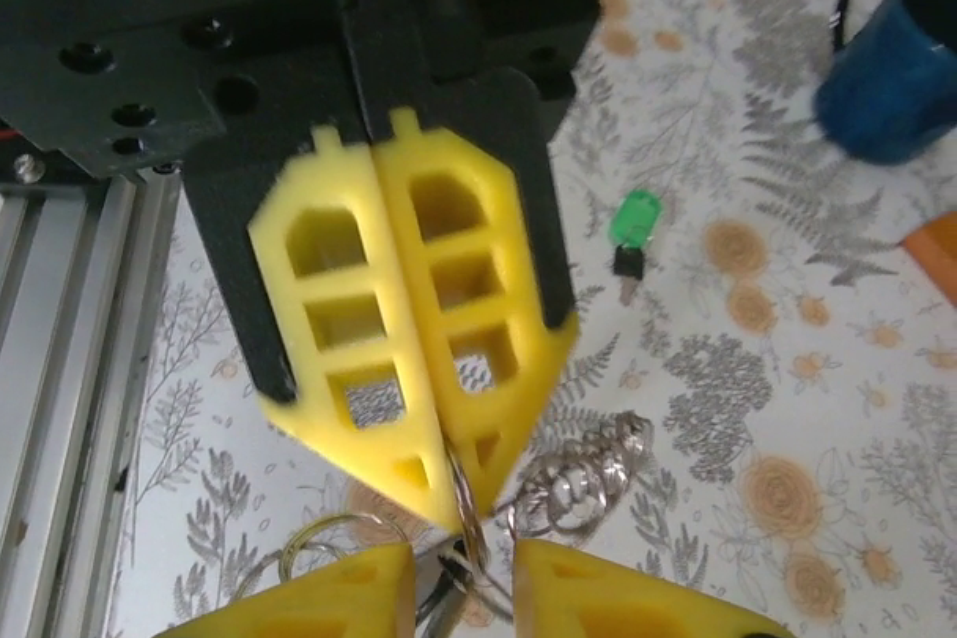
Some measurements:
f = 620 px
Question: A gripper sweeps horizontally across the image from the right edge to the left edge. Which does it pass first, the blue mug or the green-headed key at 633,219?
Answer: The blue mug.

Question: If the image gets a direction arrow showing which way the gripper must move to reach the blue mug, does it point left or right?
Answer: Right.

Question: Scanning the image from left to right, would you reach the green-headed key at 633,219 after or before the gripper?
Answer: After.

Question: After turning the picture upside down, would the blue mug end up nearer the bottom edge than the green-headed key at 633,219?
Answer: Yes.

